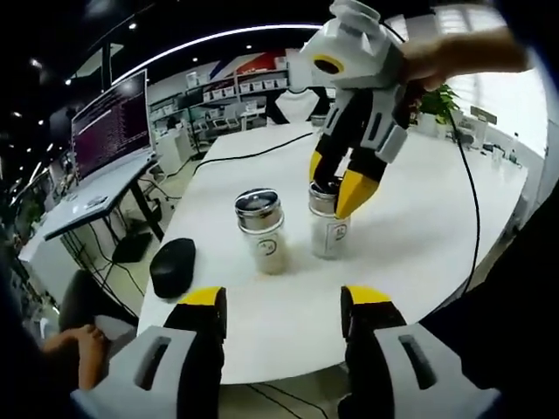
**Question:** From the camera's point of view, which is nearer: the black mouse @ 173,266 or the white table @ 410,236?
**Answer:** the black mouse

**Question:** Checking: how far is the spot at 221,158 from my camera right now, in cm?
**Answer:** 57.2 cm

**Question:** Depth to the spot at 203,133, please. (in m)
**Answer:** 4.150 m

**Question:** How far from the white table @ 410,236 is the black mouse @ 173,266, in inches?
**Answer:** 12.8 in

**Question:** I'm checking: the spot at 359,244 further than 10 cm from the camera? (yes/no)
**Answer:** yes

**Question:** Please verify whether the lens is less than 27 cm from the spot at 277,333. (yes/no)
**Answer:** yes

